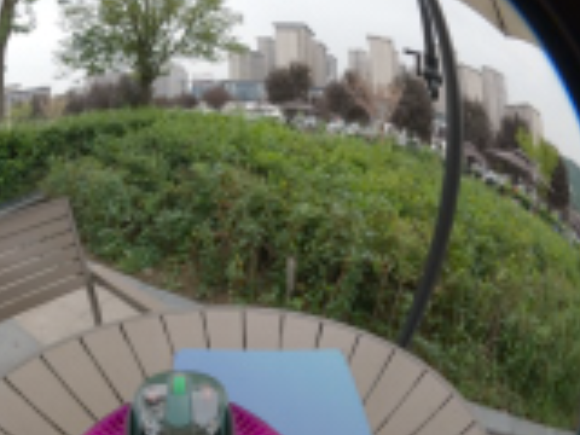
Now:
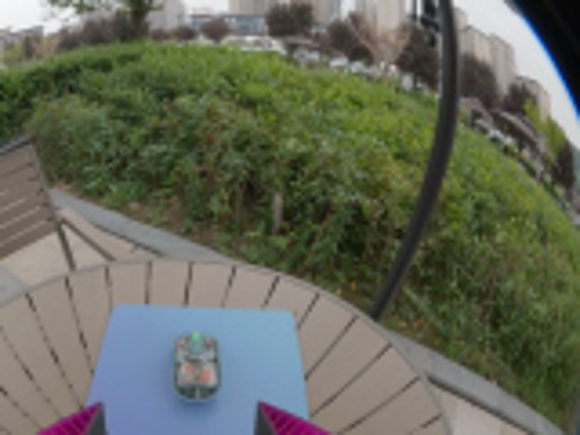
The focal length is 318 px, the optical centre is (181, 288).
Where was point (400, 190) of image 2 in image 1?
[407, 244]
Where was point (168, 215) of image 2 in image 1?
[183, 281]
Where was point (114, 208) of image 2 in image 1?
[128, 273]
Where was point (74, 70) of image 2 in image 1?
[87, 133]
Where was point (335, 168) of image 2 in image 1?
[346, 229]
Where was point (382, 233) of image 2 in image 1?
[393, 288]
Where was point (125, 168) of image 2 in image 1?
[139, 233]
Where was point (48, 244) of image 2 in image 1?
[65, 304]
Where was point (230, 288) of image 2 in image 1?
[282, 333]
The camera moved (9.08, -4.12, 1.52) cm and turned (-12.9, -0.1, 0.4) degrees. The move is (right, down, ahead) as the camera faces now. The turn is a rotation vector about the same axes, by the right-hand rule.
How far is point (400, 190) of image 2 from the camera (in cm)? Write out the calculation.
In image 1: (407, 244)
Lens distortion: too large to triangulate
Estimated depth ~ 108.2 cm
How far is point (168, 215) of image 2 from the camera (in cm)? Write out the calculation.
In image 1: (183, 281)
Lens distortion: small
Corrected for the turn = (183, 281) rotated by (12.9, 0.1, -0.4) degrees = (183, 208)
Disparity in x = 183 - 168 = 15 px
Pixels from centre = 183 - 181 = 2 px
Depth = (focal length * move right - pixels from centre * move ahead) / disparity = (318 * 9.08 - 2 * 1.52) / 15 = (2887.44 - 3.04) / 15 = 2884.4 / 15 = 192.3 cm
